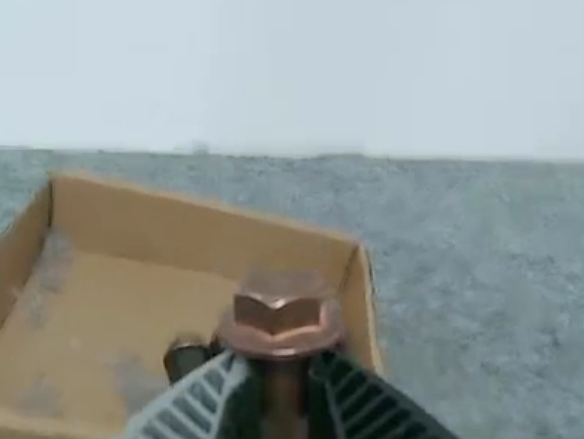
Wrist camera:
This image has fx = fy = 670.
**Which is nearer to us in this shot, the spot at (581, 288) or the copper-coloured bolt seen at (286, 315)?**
the copper-coloured bolt seen at (286, 315)

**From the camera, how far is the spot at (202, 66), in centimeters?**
44.9 centimeters

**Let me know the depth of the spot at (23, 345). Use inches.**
11.2 inches

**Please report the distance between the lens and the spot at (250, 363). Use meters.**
0.118 meters

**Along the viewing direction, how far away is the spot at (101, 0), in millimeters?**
405 millimeters

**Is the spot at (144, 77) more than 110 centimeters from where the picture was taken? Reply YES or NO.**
NO

